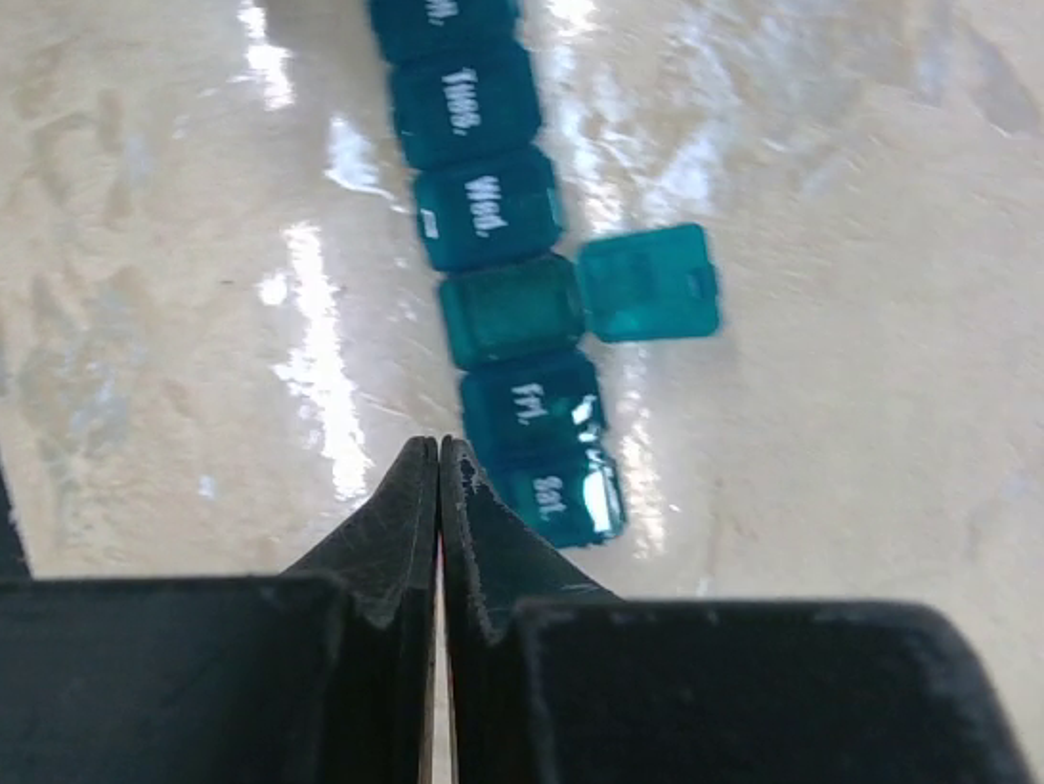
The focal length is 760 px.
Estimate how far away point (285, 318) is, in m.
0.239
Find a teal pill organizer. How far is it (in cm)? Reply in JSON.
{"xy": [484, 213], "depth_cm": 20.6}
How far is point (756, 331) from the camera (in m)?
0.228
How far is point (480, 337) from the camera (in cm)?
21.4
